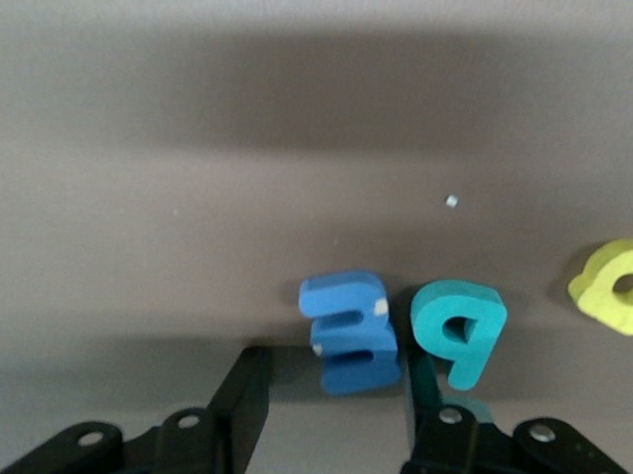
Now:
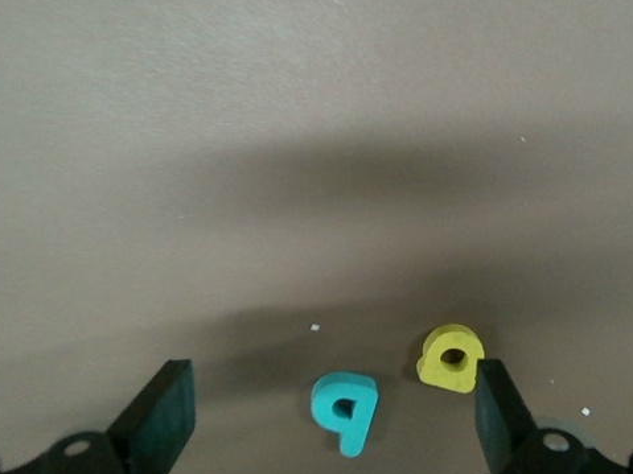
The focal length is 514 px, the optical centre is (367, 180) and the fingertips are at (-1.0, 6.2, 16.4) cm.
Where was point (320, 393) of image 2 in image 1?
[428, 305]
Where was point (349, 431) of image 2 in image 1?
[462, 358]
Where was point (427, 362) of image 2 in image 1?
[595, 284]
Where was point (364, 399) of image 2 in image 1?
[487, 319]
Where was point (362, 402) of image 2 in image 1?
[484, 322]
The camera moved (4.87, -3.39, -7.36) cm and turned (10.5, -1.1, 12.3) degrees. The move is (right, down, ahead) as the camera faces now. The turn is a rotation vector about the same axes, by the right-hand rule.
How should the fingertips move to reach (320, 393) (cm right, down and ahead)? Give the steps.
Match in image 1: (428, 305)
Lens distortion: small
Corrected for the turn = (428, 305) rotated by (-10.5, 1.1, -12.3) degrees = (480, 392)
Disparity in x = 480 − 320 = 160 px
Pixels from centre = 480 − 367 = 113 px
Depth = (focal length × move right − pixels from centre × move ahead) / disparity = (514 × 4.87 − 113 × (-7.36)) / 160 = (2503.18 − (-831.68)) / 160 = 3334.86 / 160 = 20.8 cm
Right of the camera = (x − centre x) × depth / focal length = (320 − 367) × 20.8 / 514 = -1.9 cm
Down from the camera = (y − centre y) × depth / focal length = (393 − 180) × 20.8 / 514 = 8.6 cm
From the fingertips = (right, down, depth) − fingertips = (-1.9, 8.6, 20.8) − (-1.0, 6.2, 16.4) = (-0.9, 2.4, 4.4) cm
Is that point where the fingertips would close? no
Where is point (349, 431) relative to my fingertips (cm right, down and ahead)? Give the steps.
Match in image 1: (462, 358)
Lens distortion: small
Corrected for the turn = (462, 358) rotated by (-10.5, 1.1, -12.3) degrees = (530, 444)
Disparity in x = 530 − 349 = 181 px
Pixels from centre = 530 − 367 = 163 px
Depth = (focal length × move right − pixels from centre × move ahead) / disparity = (514 × 4.87 − 163 × (-7.36)) / 181 = (2503.18 − (-1199.68)) / 181 = 3702.86 / 181 = 20.5 cm
Right of the camera = (x − centre x) × depth / focal length = (349 − 367) × 20.5 / 514 = -0.7 cm
Down from the camera = (y − centre y) × depth / focal length = (431 − 180) × 20.5 / 514 = 10.0 cm
From the fingertips = (right, down, depth) − fingertips = (-0.7, 10.0, 20.5) − (-1.0, 6.2, 16.4) = (0.3, 3.8, 4.1) cm
Is that point where the fingertips would close? no
